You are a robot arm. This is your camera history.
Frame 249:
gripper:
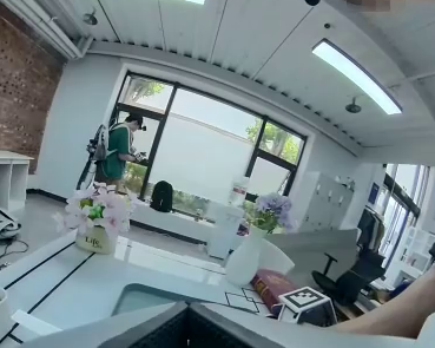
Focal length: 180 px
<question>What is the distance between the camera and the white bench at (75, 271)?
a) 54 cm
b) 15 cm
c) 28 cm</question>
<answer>c</answer>
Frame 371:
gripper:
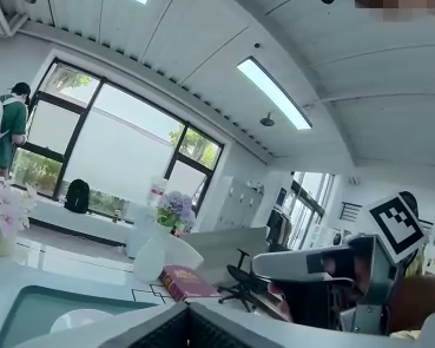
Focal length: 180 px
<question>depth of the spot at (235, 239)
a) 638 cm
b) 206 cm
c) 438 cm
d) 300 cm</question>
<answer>d</answer>
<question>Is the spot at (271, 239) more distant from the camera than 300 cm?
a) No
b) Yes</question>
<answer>b</answer>
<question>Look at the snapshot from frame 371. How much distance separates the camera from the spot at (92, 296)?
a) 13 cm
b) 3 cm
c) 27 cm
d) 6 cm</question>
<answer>c</answer>
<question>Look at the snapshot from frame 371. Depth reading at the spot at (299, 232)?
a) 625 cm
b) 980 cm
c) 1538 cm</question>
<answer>a</answer>
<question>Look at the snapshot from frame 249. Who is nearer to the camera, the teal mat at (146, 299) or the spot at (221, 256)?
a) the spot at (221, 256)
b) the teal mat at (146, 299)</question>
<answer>b</answer>
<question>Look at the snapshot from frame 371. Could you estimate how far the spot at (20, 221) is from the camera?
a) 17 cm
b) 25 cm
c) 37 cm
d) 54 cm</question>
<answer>b</answer>
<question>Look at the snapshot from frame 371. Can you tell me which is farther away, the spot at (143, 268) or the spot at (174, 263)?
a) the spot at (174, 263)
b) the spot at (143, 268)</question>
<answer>a</answer>
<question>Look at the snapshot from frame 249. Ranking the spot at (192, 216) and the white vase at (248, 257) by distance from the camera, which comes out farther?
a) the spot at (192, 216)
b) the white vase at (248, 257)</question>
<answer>a</answer>
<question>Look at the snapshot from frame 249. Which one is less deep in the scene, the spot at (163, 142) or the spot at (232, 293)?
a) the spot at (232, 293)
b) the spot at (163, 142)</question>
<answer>a</answer>
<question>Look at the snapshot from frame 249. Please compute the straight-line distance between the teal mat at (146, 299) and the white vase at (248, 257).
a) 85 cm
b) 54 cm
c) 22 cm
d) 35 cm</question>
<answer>d</answer>
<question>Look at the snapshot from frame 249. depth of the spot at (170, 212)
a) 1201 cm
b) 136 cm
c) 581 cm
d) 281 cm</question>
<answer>d</answer>
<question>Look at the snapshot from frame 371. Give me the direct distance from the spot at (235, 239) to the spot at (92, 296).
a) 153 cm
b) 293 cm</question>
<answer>b</answer>
